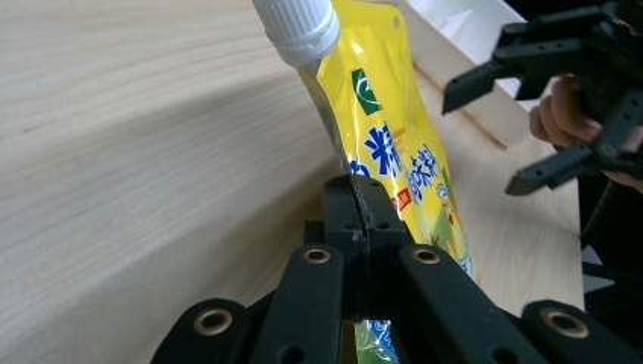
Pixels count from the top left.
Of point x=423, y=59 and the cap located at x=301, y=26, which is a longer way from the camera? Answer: Point x=423, y=59.
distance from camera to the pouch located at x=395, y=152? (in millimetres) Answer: 141 millimetres.
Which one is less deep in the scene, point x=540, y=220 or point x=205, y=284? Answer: Point x=205, y=284.
